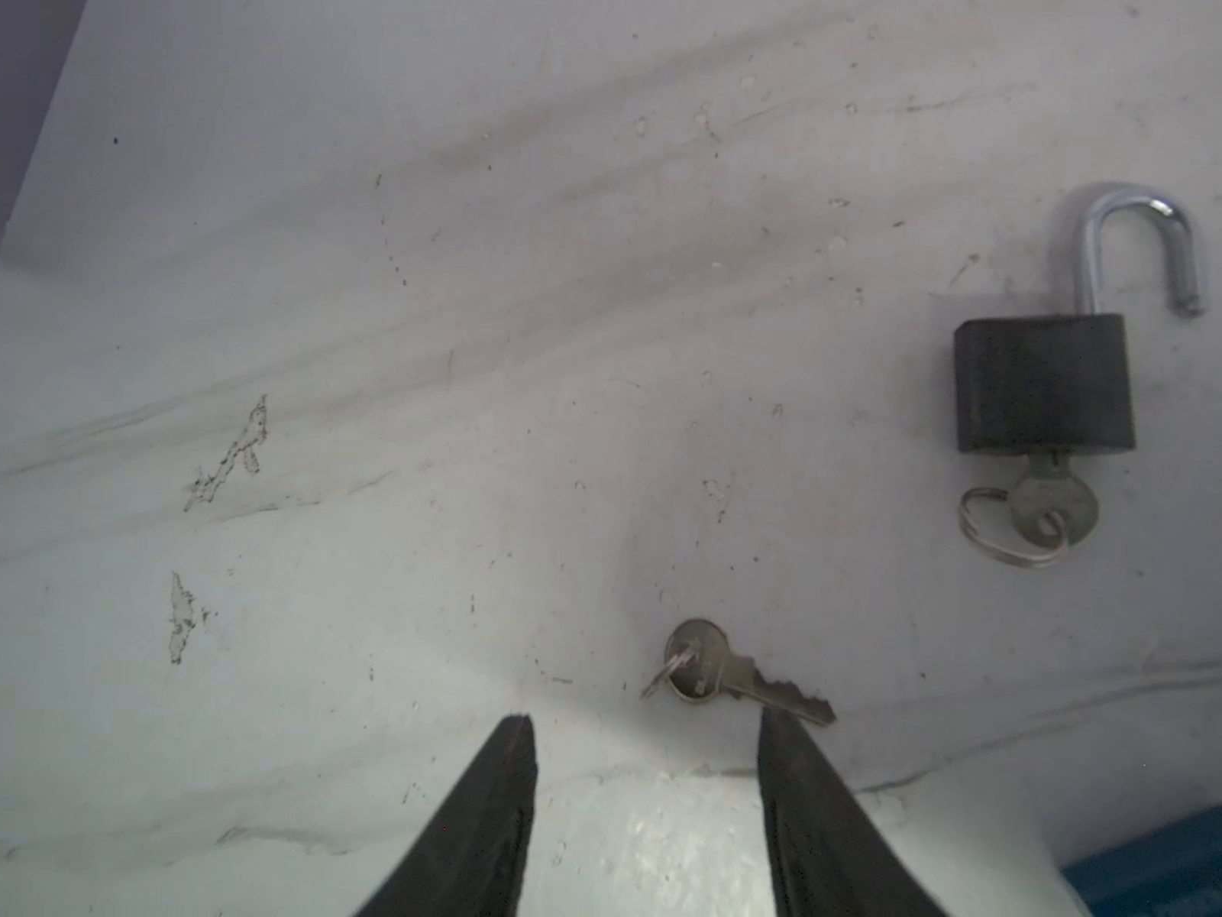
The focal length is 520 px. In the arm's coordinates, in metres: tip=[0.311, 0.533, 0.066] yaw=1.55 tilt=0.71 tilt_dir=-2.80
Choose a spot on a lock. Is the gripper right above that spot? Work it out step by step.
Lock: pixel (1045, 403)
Spot straight below the gripper: (683, 681)
Gap right in the image ≈ 0.084 m
Gap up in the image ≈ 0.061 m
Image right, in the arm's axes = (cos(yaw), sin(yaw)) = (cos(1.55), sin(1.55)) = (0.021, 1.000)
Image up, in the arm's axes = (-sin(yaw), cos(yaw)) = (-1.000, 0.021)
Move = gap right · image right + gap up · image up = 0.084 · (0.021, 1.000) + 0.061 · (-1.000, 0.021) = (-0.059, 0.085) m
Goal = tip + move = (0.311, 0.533) + (-0.059, 0.085) = (0.252, 0.618) m
Distance to move = √((-0.059)² + 0.085²) = 0.103 m
Lined up (within 0.02 m)? 0.103 ≥ 0.02, so no
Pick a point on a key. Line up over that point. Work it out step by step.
Key: pixel (719, 670)
Spot straight below the gripper: (683, 681)
Gap right in the image ≈ 0.009 m
Gap up in the image ≈ 0.003 m
Image right, in the arm's axes = (cos(yaw), sin(yaw)) = (cos(1.55), sin(1.55)) = (0.021, 1.000)
Image up, in the arm's axes = (-sin(yaw), cos(yaw)) = (-1.000, 0.021)
Move = gap right · image right + gap up · image up = 0.009 · (0.021, 1.000) + 0.003 · (-1.000, 0.021) = (-0.003, 0.009) m
Goal = tip + move = (0.311, 0.533) + (-0.003, 0.009) = (0.308, 0.542) m
Distance to move = √((-0.003)² + 0.009²) = 0.009 m
Already lined up (within 0.02 m)? 0.009 < 0.02, so yes
